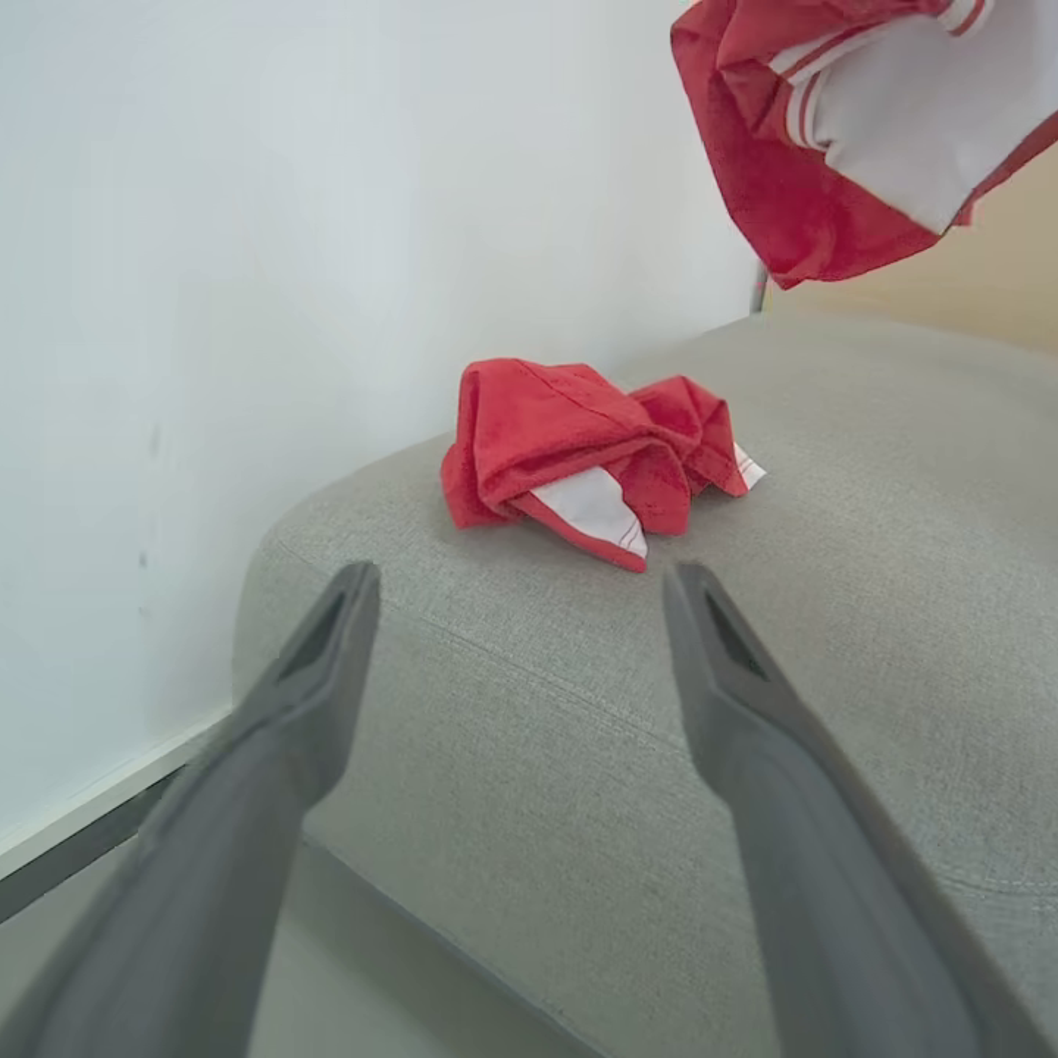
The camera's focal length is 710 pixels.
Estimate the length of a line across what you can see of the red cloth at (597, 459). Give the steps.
True size: about 19.4 cm
Edges: (457, 428), (744, 493)
Size in pixels = sqrt((744 - 457)^2 + (493 - 428)^2) = 294 px
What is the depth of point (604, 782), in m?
0.355
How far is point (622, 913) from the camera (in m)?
0.357
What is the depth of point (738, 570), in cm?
42.5
